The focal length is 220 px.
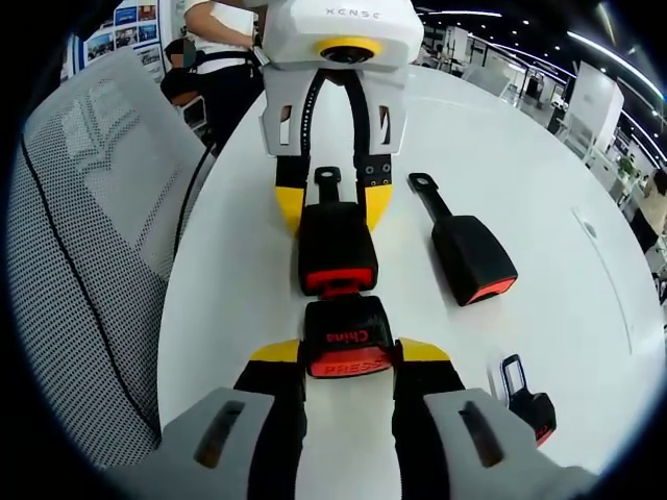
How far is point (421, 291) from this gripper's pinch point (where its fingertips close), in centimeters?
7.4

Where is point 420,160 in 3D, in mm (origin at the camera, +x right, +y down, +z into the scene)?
(107, -120, 266)

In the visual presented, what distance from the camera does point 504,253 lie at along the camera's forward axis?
143mm

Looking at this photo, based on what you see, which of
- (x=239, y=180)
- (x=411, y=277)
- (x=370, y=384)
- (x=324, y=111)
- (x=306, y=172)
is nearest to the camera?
(x=370, y=384)

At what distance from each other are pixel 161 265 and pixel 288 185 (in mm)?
169

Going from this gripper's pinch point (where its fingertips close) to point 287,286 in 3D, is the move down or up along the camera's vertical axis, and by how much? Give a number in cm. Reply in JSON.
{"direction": "up", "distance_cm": 3.5}

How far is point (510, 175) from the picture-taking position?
0.871 feet

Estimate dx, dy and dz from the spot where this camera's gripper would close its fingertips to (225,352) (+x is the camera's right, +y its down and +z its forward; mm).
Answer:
(-85, 10, 4)

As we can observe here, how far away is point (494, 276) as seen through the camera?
131 millimetres

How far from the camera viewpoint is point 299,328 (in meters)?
0.143

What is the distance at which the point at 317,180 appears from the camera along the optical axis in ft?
0.745

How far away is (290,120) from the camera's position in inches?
4.78

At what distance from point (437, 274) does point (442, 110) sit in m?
0.463

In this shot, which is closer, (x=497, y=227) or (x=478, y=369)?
(x=478, y=369)

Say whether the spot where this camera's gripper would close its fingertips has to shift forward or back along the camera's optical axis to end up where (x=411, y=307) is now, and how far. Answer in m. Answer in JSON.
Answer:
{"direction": "forward", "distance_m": 0.026}

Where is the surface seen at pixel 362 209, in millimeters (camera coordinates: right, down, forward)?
(17, -32, 170)

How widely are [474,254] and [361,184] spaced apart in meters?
0.099

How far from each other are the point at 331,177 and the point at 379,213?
8.7 cm

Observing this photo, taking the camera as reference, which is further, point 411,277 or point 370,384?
point 411,277

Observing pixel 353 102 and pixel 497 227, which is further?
pixel 497 227

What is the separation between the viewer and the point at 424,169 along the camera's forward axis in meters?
0.254

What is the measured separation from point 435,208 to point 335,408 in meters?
0.191

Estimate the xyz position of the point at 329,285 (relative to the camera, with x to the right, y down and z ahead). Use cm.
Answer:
(-0.7, 2.3, 14.2)

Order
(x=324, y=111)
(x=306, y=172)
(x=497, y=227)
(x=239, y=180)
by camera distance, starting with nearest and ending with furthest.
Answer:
1. (x=306, y=172)
2. (x=497, y=227)
3. (x=239, y=180)
4. (x=324, y=111)

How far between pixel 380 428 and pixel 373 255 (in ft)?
0.376

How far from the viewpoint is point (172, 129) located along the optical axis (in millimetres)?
206

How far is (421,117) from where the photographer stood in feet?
1.226
